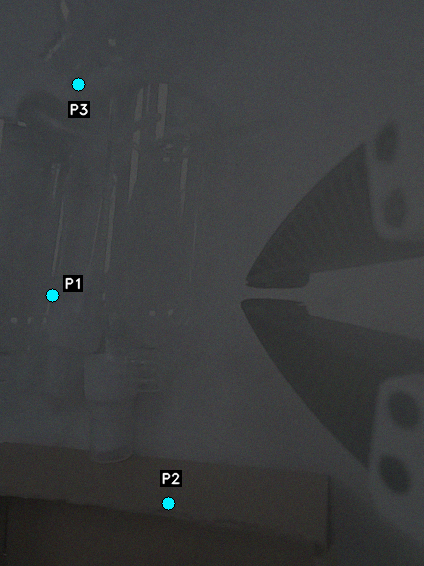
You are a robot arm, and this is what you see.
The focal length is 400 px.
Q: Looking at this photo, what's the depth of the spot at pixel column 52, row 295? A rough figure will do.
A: 20 centimeters
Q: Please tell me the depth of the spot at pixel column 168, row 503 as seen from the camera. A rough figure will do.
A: 13 centimeters
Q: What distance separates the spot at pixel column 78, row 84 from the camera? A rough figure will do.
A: 21 centimeters
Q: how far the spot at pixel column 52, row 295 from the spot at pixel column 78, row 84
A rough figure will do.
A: 11 centimeters
